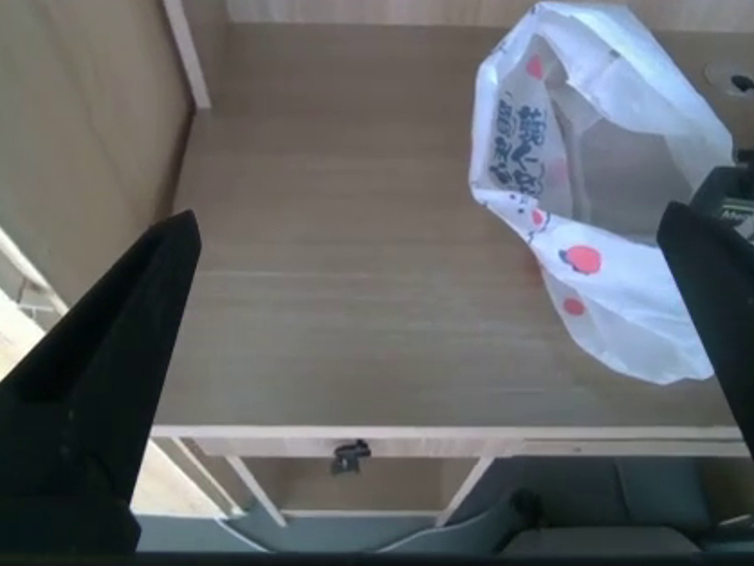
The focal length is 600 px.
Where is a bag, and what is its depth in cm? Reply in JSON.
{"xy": [601, 139], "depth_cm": 60.3}
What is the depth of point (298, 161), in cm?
58.8
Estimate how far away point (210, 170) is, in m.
0.58
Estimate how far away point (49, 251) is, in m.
0.39
